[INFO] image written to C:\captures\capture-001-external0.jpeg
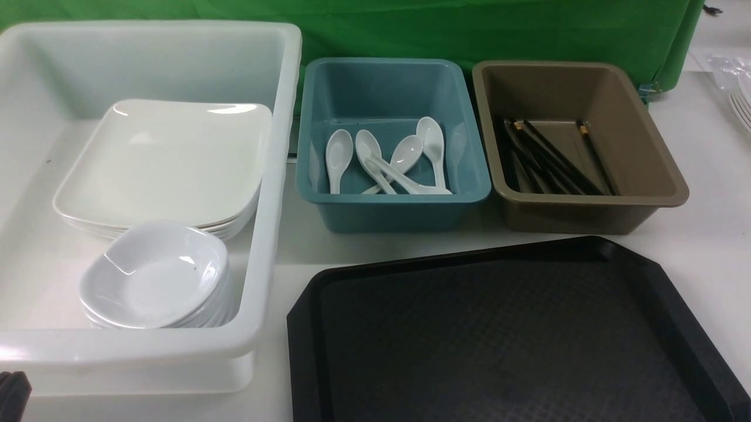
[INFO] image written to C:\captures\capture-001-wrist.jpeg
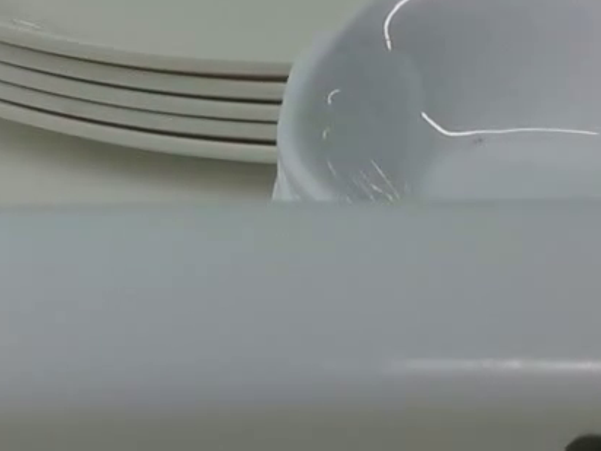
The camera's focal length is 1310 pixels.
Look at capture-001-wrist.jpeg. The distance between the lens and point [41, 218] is 0.135 m.
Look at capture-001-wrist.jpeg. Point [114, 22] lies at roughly 0.416 m from the camera.
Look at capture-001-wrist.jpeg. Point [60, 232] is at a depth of 0.134 m.
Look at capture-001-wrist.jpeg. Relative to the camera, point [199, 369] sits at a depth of 0.123 m.
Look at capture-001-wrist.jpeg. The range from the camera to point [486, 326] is 0.129 m.
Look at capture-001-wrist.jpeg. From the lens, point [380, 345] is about 0.126 m away.
